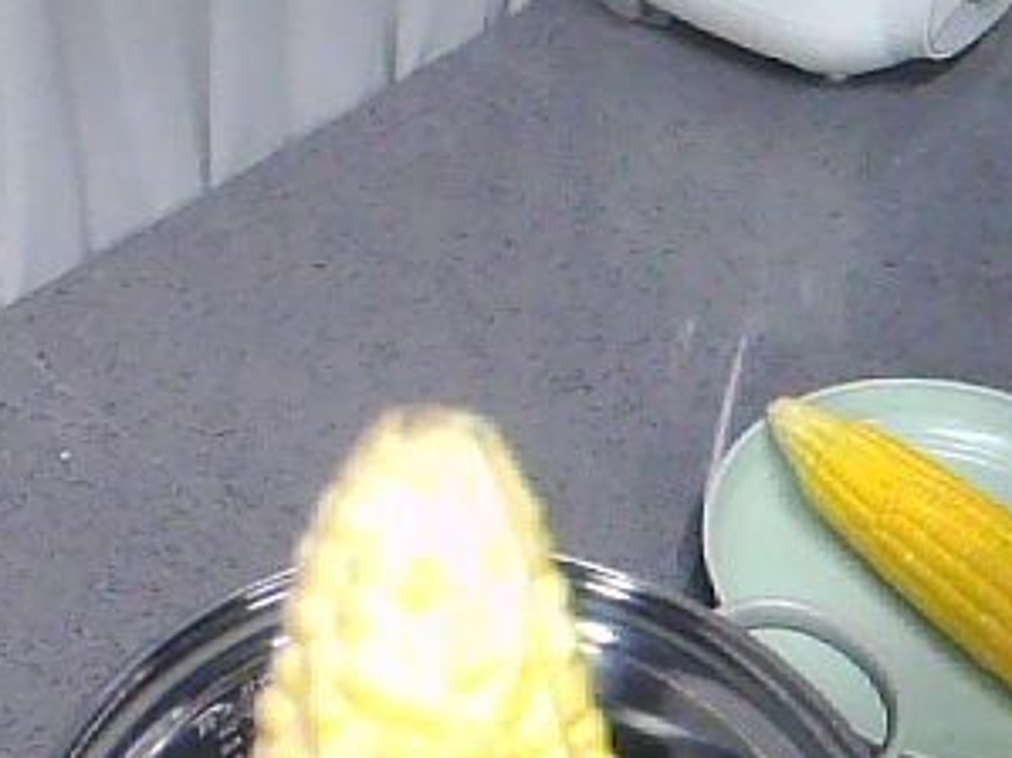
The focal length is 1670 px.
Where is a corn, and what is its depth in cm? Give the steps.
Pixel: (983, 570)
Opposite edges: (923, 614), (1004, 505)
Apparent size = sqrt((1004 - 923)**2 + (614 - 505)**2) = 136 px
Physical size ~ 5.0 cm
Depth = focal length * physical size / apparent size = 1670 * 5.0 / 136 = 61.4 cm
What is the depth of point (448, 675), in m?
0.110
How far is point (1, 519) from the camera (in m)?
0.667
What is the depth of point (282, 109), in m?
0.827
